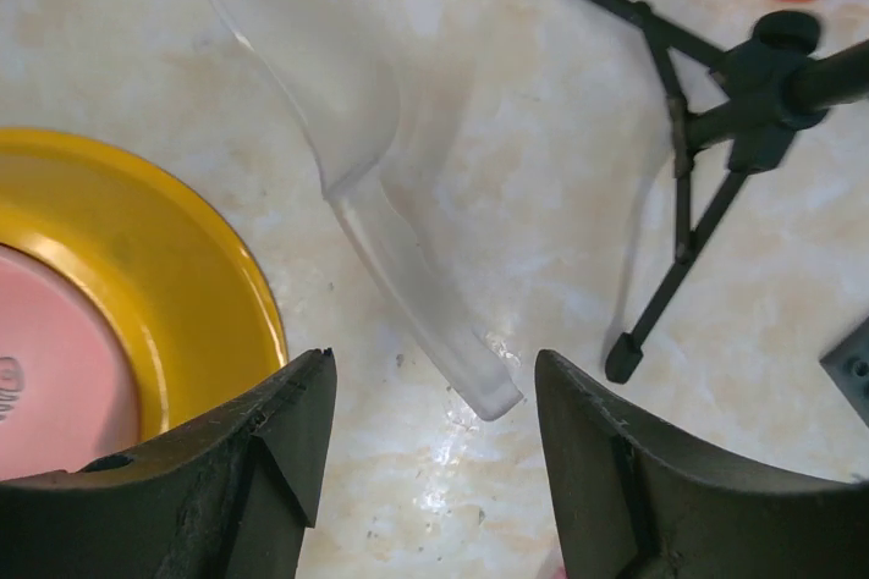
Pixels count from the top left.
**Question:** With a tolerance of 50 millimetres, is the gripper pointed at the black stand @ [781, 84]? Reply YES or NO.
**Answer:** NO

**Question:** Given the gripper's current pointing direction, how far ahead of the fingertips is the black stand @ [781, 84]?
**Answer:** 74 millimetres

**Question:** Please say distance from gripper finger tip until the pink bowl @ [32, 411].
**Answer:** 171 millimetres

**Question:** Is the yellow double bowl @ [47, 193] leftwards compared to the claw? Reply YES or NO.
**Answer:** YES

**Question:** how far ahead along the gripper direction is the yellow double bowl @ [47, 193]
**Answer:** 68 millimetres

